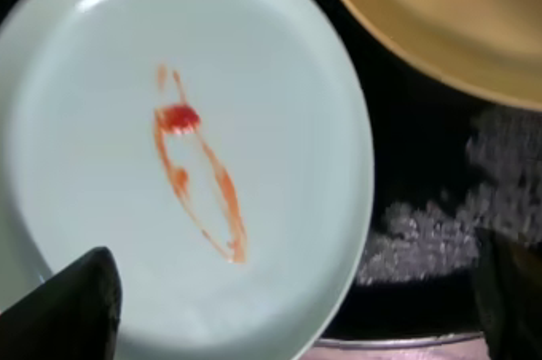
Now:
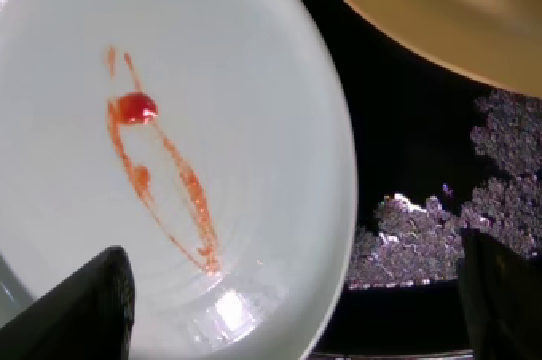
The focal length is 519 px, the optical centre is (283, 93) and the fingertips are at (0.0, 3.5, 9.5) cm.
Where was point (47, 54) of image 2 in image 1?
[103, 70]
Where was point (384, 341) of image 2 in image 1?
[388, 326]
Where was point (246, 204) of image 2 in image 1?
[273, 203]
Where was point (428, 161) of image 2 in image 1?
[428, 171]
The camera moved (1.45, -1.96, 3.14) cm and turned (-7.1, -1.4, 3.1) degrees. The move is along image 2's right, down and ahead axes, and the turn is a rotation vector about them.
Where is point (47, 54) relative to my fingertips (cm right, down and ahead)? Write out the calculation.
In image 1: (103, 70)
Lens distortion: small
Corrected for the turn = (103, 70) rotated by (7.1, 1.4, -3.1) degrees = (112, 15)
Shift in x = 112 − 47 = 65 px
Pixels from centre = 112 − 283 = -171 px
Depth = (focal length × move right − pixels from centre × move ahead) ÷ shift = (519 × 1.45 − (-171) × 3.14) ÷ 65 = (752.55 − (-536.94)) ÷ 65 = 1289.49 ÷ 65 = 19.8 cm
Right of the camera = (x − centre x) × depth ÷ focal length = (47 − 283) × 19.8 ÷ 519 = -9.0 cm
Down from the camera = (y − centre y) × depth ÷ focal length = (54 − 93) × 19.8 ÷ 519 = -1.5 cm
From the fingertips = (right, down, depth) − fingertips = (-9.0, -1.5, 19.8) − (0.0, 3.5, 9.5) = (-9.0, -5.0, 10.3) cm
Between the fingers? no
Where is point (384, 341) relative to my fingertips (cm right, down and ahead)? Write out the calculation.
In image 1: (388, 326)
Lens distortion: small
Corrected for the turn = (388, 326) rotated by (7.1, 1.4, -3.1) degrees = (407, 247)
Shift in y = 247 − 341 = -94 px
Pixels from centre = 247 − 93 = 154 px
Depth = (focal length × move down − pixels from centre × move ahead) ÷ shift = (519 × (-1.96) − 154 × 3.14) ÷ (-94) = (-1017.24 − 483.56) ÷ (-94) = -1500.8 ÷ (-94) = 16.0 cm
Right of the camera = (x − centre x) × depth ÷ focal length = (384 − 283) × 16.0 ÷ 519 = 3.1 cm
Down from the camera = (y − centre y) × depth ÷ focal length = (341 − 93) × 16.0 ÷ 519 = 7.6 cm
From the fingertips = (right, down, depth) − fingertips = (3.1, 7.6, 16.0) − (0.0, 3.5, 9.5) = (3.1, 4.1, 6.5) cm
Between the fingers? no
